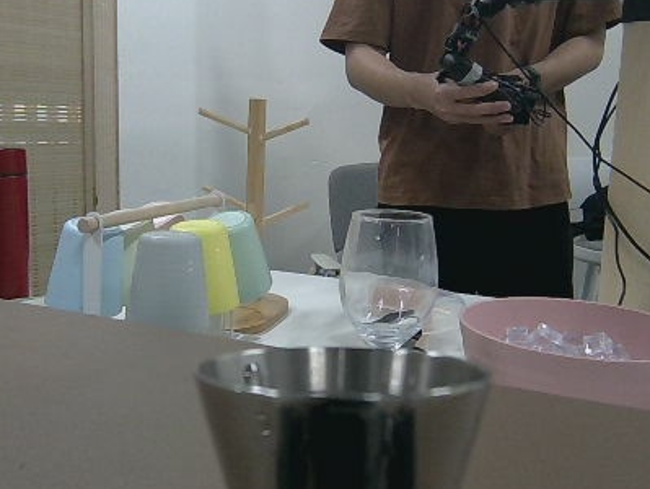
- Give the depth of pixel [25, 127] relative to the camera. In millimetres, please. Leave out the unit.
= 1708
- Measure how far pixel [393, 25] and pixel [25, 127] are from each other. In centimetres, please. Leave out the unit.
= 86.9
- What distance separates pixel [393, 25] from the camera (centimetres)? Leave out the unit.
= 147.3
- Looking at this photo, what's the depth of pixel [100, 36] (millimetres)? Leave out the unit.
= 1955
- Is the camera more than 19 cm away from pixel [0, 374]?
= Yes
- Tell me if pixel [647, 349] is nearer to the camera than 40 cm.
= No
